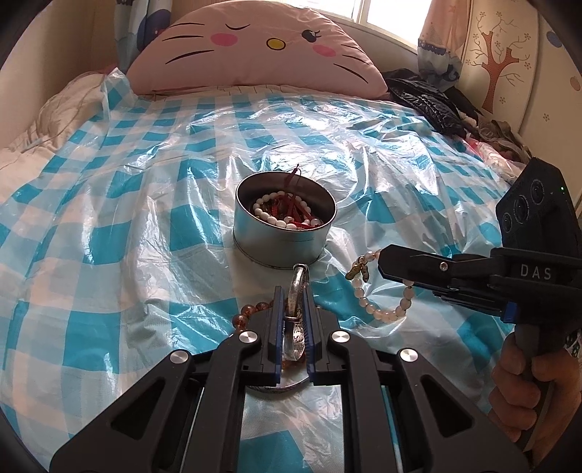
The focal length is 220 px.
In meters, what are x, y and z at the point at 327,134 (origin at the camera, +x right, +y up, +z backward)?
(0.083, 0.219, -0.440)

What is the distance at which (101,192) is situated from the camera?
0.728 ft

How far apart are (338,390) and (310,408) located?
2.4cm

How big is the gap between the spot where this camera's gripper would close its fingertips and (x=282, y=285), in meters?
0.06

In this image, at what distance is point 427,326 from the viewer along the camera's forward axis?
0.15 metres

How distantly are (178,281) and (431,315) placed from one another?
0.22 meters

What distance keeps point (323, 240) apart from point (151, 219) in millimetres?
179

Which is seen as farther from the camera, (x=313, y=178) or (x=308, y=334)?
(x=313, y=178)

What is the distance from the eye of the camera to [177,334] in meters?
0.13

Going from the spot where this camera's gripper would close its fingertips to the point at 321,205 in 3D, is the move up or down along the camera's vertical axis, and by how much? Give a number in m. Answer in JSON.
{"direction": "up", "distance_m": 0.069}

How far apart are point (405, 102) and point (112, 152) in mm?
1070

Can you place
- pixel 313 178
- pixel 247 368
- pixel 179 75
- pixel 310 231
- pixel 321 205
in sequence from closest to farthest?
pixel 247 368 → pixel 310 231 → pixel 321 205 → pixel 313 178 → pixel 179 75

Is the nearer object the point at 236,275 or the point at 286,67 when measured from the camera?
the point at 236,275

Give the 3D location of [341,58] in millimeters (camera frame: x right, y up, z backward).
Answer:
(214, 726, -678)

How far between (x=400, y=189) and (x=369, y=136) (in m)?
0.32

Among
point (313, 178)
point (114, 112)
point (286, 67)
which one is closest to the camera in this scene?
point (313, 178)

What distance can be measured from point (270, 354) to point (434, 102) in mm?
1148

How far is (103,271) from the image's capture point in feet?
0.52

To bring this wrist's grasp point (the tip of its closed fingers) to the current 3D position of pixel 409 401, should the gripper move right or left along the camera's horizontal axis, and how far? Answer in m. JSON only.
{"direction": "right", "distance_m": 0.036}

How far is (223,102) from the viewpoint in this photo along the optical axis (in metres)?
0.60

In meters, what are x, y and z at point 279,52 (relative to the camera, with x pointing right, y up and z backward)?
(-0.034, 0.690, -0.626)

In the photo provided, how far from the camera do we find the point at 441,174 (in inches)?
15.77

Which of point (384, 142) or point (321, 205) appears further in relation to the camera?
point (384, 142)

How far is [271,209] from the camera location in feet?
0.79

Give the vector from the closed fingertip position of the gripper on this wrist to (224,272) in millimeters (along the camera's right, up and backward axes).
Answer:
(-55, 5, -54)

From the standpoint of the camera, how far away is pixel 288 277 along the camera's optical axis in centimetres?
19.8

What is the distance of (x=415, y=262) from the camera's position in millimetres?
117
